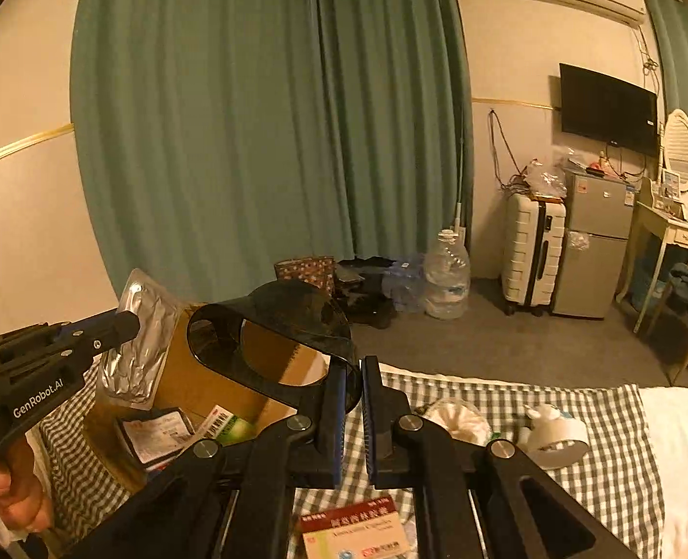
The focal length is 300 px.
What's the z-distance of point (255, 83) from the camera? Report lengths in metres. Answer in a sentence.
The depth of point (255, 83) is 1.17 m.
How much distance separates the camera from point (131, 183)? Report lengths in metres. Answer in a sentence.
Point (131, 183) lies at roughly 0.73 m from the camera.
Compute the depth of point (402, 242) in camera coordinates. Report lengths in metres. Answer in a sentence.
The scene depth at point (402, 242) is 2.04 m.
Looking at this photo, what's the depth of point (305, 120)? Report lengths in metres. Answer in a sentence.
The camera's distance to point (305, 120) comes out to 1.59 m.
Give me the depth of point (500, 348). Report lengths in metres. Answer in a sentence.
In this image, the depth of point (500, 348) is roughly 1.26 m.
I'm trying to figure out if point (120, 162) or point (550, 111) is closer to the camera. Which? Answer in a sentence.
Point (120, 162) and point (550, 111) differ in depth, and the closer of them is point (120, 162).
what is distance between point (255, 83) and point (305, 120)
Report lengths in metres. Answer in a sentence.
The Euclidean distance from point (255, 83) to point (305, 120) measures 0.46 m.
